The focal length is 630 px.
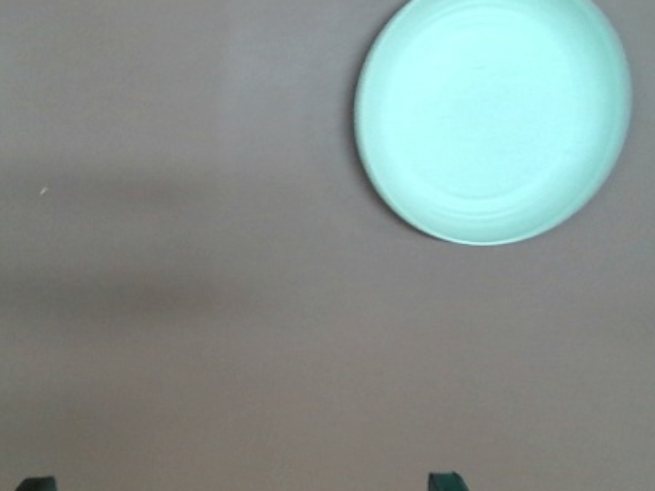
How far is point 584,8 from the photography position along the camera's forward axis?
0.533 meters

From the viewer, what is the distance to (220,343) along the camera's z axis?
0.578 meters

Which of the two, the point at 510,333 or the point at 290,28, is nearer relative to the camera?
the point at 290,28

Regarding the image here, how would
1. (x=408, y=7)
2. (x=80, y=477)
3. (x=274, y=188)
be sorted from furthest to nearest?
(x=80, y=477) > (x=274, y=188) > (x=408, y=7)

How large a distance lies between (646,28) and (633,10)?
19 mm

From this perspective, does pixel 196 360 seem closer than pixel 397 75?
No

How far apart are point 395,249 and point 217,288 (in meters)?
0.166

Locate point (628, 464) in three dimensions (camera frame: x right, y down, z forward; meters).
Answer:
(0.300, 0.220, 0.639)

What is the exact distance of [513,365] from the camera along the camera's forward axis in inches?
23.92

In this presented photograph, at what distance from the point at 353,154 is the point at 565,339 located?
270 mm

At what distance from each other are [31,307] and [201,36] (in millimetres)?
287

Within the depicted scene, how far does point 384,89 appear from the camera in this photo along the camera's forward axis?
21.20 inches

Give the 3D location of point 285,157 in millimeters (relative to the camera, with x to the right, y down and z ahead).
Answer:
(-38, -77, 549)

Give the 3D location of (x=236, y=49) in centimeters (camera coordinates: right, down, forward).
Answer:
(-7.7, -16.6, 52.8)

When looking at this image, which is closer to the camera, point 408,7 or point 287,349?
point 408,7

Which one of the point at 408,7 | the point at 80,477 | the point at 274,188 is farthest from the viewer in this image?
the point at 80,477

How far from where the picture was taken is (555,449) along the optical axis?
2.065ft

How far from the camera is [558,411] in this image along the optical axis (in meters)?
0.621

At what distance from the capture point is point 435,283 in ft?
1.918

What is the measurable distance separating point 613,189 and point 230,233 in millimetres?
348

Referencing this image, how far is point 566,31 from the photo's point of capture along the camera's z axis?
543 mm

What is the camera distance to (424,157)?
556mm

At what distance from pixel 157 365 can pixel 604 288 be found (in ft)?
1.392
